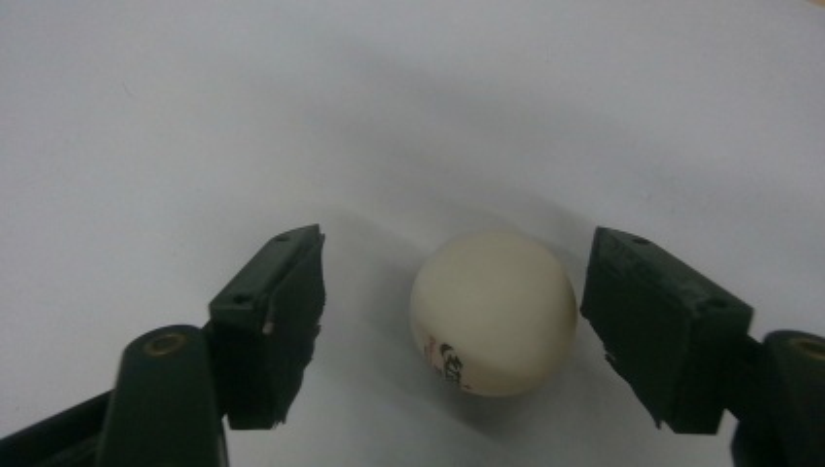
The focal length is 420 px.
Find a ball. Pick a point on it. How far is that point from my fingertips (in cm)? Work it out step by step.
Where the fingertips would meet: at (445, 257), depth ≈ 11.2 cm
Ball: at (491, 310), depth ≈ 8.8 cm
Ahead = object depth − fingertip depth = 8.8 − 11.2 = -2.4 cm
Right of the fingertips ≈ 0.8 cm
Down from the fingertips ≈ 1.0 cm
Total distance = √(ahead² + right² + down²) = √((-2.4)² + 0.8² + 1.0²) = 2.7 cm
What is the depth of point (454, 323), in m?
0.091
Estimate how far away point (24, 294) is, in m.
0.129
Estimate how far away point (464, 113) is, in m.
0.143
